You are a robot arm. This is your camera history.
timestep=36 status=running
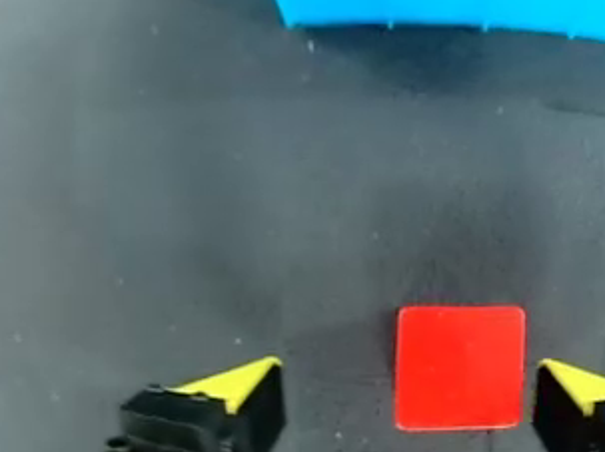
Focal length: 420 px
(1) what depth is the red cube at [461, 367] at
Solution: Its depth is about 85 millimetres.
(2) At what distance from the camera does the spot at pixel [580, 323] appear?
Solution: It's roughly 106 millimetres from the lens.
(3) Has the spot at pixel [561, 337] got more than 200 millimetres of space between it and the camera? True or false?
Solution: false
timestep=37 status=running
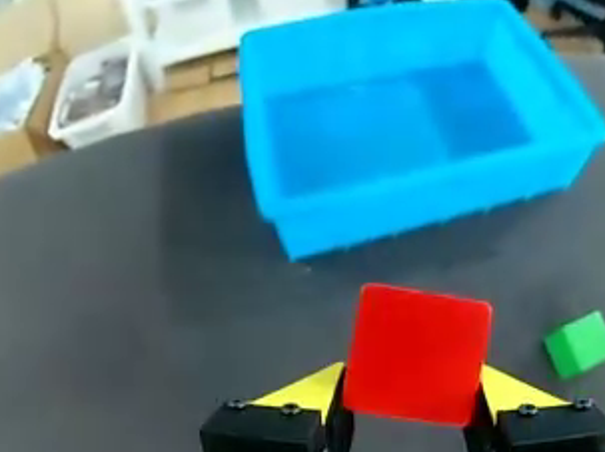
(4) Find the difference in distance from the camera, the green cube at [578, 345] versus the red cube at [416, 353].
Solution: By about 104 millimetres.
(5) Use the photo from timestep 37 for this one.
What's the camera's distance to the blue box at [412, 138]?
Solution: 316 millimetres.
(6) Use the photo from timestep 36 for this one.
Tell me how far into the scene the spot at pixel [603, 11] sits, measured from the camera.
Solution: 103 millimetres.
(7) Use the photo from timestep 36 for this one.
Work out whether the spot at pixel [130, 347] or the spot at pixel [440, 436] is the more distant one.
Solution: The more distant is the spot at pixel [130, 347].
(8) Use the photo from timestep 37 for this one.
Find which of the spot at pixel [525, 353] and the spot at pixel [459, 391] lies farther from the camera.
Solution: The more distant is the spot at pixel [525, 353].
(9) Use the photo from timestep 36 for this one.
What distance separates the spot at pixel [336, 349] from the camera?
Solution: I'd say 121 millimetres.
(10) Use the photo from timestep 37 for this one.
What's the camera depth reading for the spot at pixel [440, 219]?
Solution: Maybe 277 millimetres.
